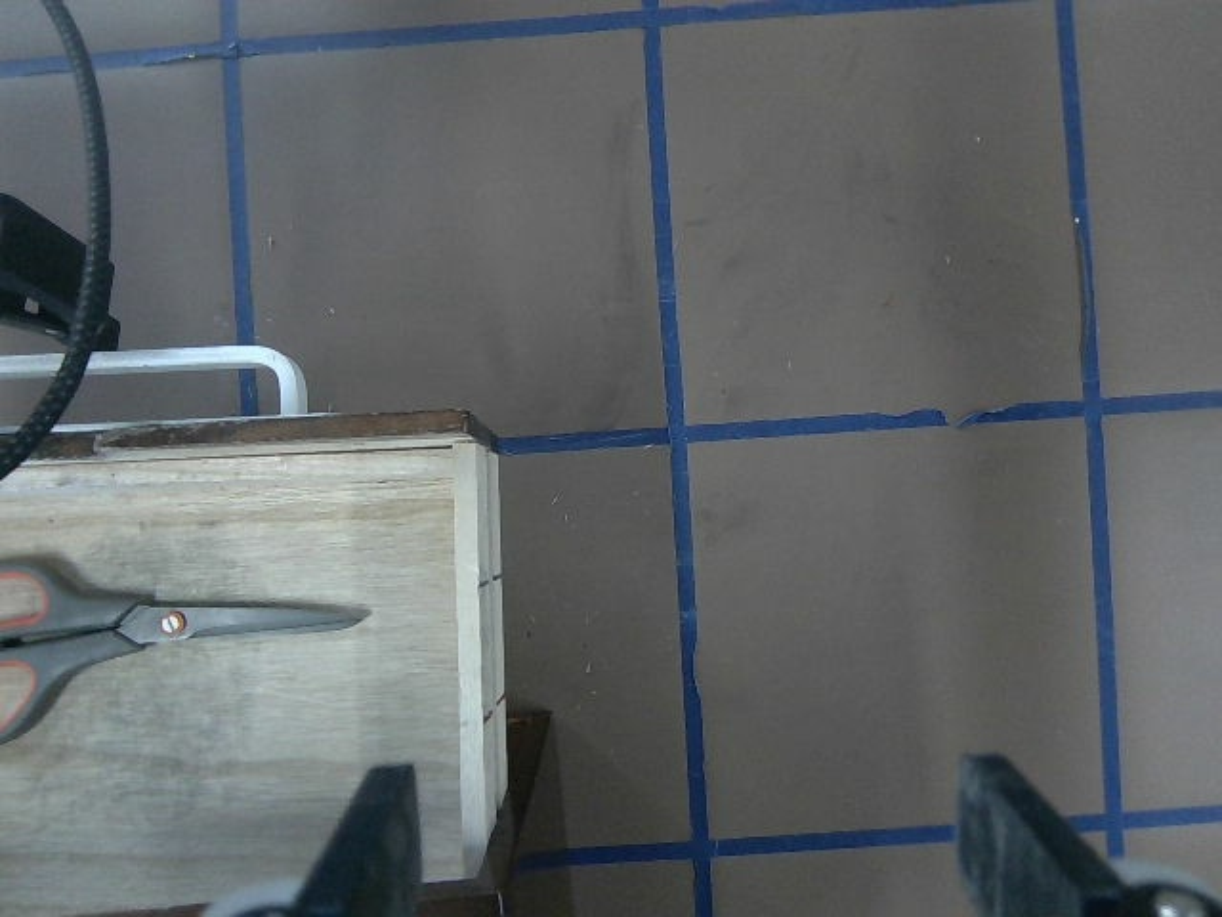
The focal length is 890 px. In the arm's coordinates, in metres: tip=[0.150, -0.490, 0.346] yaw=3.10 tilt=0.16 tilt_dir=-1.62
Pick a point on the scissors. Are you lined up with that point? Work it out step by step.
Scissors: at (58, 629)
Going straight down, the gripper lands at: (643, 597)
Error right in the picture ≈ -0.257 m
Error up in the picture ≈ 0.002 m
Picture right, in the arm's axes = (cos(yaw), sin(yaw)) = (cos(3.10), sin(3.10)) = (-0.999, 0.042)
Picture up, in the arm's axes = (-sin(yaw), cos(yaw)) = (-0.042, -0.999)
Move = error right × picture right + error up × picture up = -0.257 × (-0.999, 0.042) + 0.002 × (-0.042, -0.999) = (0.257, -0.013) m
Target = tip + move = (0.150, -0.490) + (0.257, -0.013) = (0.407, -0.503) m
Length of the move = √(0.257² + (-0.013)²) = 0.257 m
Lined up (within 0.02 m)? 0.257 ≥ 0.02, so no
